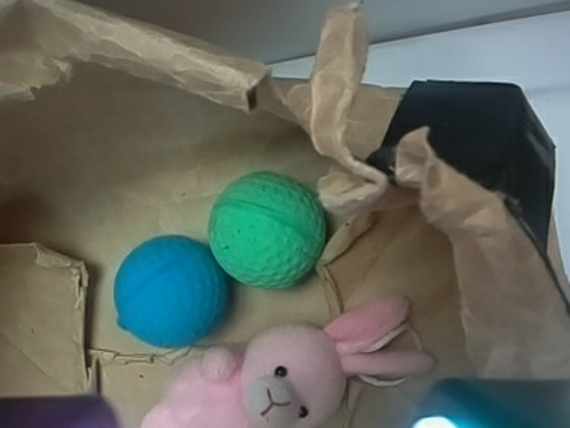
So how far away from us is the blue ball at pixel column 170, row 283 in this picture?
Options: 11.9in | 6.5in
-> 6.5in
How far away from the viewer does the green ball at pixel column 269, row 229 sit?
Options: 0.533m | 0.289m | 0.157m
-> 0.157m
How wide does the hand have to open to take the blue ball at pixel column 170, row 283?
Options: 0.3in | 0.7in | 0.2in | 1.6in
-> 1.6in
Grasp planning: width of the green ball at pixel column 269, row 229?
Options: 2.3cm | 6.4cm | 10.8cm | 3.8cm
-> 3.8cm
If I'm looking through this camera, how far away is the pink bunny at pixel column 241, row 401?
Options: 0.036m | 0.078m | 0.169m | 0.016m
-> 0.169m
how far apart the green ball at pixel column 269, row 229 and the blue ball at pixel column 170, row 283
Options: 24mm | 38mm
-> 38mm
